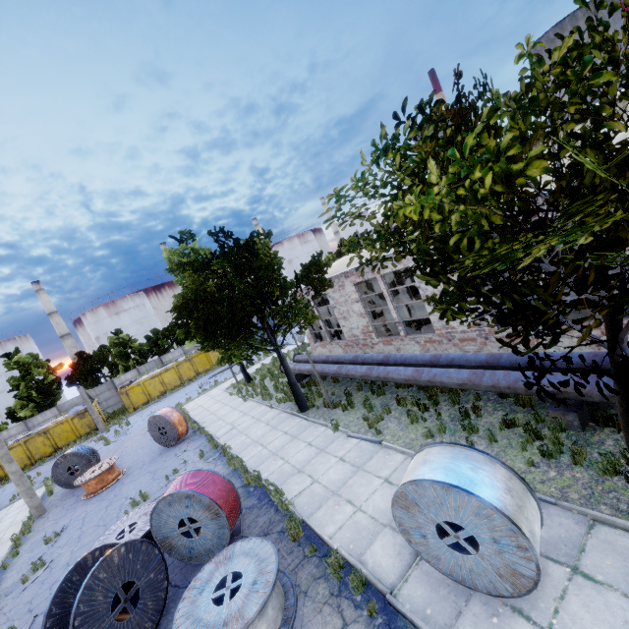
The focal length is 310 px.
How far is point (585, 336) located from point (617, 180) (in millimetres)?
1253

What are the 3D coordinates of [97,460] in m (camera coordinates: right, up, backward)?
(-12.62, -8.50, -18.31)

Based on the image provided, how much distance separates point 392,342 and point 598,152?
13369 mm

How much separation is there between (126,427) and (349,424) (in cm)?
2416

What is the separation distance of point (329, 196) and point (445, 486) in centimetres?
429

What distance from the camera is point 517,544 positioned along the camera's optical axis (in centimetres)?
421

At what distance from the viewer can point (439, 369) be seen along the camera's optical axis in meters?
9.78

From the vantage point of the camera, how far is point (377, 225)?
4.64 metres

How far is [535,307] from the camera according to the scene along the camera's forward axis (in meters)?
4.14

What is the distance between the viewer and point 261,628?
5.41m

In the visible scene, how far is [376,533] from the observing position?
6727mm

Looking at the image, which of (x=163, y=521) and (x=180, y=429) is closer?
(x=163, y=521)

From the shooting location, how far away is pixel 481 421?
342 inches

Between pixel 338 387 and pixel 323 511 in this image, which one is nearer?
pixel 323 511

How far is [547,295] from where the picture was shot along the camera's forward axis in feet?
10.8

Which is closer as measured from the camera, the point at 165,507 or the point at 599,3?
the point at 599,3

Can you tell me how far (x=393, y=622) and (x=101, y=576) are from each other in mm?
5620

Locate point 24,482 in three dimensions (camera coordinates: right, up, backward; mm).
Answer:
(-14609, -8429, -15820)

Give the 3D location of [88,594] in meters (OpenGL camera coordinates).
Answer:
(-4.28, -5.30, -5.96)

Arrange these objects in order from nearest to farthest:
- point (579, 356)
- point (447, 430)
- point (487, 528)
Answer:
point (579, 356), point (487, 528), point (447, 430)

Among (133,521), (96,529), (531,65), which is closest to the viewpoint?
(531,65)

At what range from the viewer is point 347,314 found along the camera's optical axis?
17.4 m

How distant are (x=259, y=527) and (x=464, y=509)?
6071 millimetres
